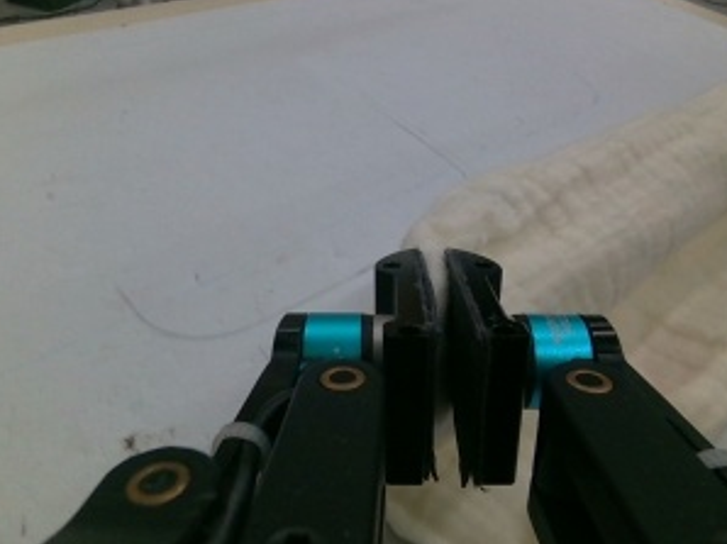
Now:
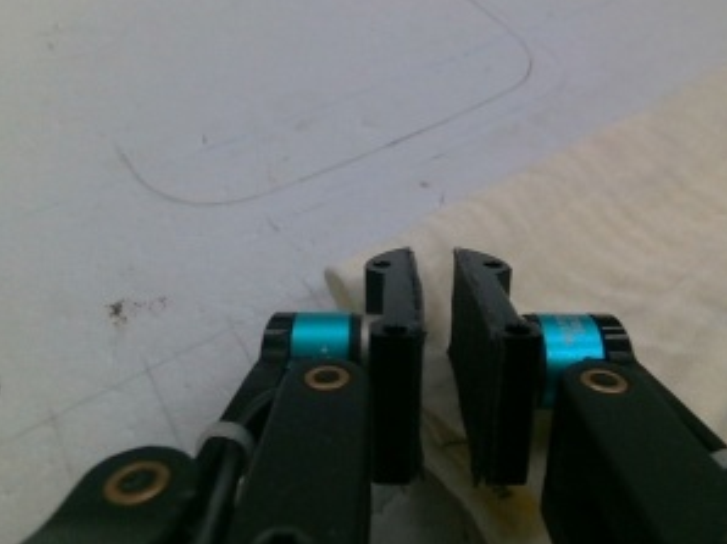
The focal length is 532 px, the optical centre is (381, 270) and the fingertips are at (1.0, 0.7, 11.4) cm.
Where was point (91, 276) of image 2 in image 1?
[104, 413]
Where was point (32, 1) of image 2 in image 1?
[30, 152]
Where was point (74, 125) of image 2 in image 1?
[77, 269]
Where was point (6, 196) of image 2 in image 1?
[18, 341]
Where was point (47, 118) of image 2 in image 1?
[51, 264]
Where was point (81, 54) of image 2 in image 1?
[79, 202]
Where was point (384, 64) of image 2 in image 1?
[348, 199]
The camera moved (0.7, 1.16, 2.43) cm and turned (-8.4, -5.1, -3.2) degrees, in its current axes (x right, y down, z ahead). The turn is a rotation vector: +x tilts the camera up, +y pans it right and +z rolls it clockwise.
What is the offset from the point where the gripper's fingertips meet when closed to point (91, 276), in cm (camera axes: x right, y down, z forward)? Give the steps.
In image 1: (104, 413)
Lens distortion: small
Without the rotation = (104, 413) rotated by (8.4, 5.1, 3.2) degrees = (163, 315)
Disparity in x = 163 - 91 = 72 px
Pixels from centre = 163 - 381 = -218 px
Depth = (focal length * move right - pixels from centre * move ahead) / disparity = (532 * 0.7 - (-218) * 2.43) / 72 = (372.4 - (-529.74)) / 72 = 902.14 / 72 = 12.5 cm
Right of the camera = (x - centre x) * depth / focal length = (91 - 381) * 12.5 / 532 = -6.8 cm
Down from the camera = (y - centre y) * depth / focal length = (276 - 270) * 12.5 / 532 = 0.1 cm
From the fingertips = (right, down, depth) - fingertips = (-6.8, 0.1, 12.5) - (1.0, 0.7, 11.4) = (-7.8, -0.6, 1.1) cm
Between the fingers? no
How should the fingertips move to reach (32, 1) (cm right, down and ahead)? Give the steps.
In image 1: (30, 152)
Lens distortion: small
Without the rotation = (30, 152) rotated by (8.4, 5.1, 3.2) degrees = (89, 57)
Disparity in x = 89 - 32 = 57 px
Pixels from centre = 89 - 381 = -292 px
Depth = (focal length * move right - pixels from centre * move ahead) / disparity = (532 * 0.7 - (-292) * 2.43) / 57 = (372.4 - (-709.56)) / 57 = 1081.96 / 57 = 19.0 cm
Right of the camera ≈ -12.6 cm
Down from the camera ≈ -9.8 cm
From the fingertips = (right, down, depth) - fingertips = (-12.6, -9.8, 19.0) - (1.0, 0.7, 11.4) = (-13.6, -10.5, 7.6) cm
Between the fingers? no
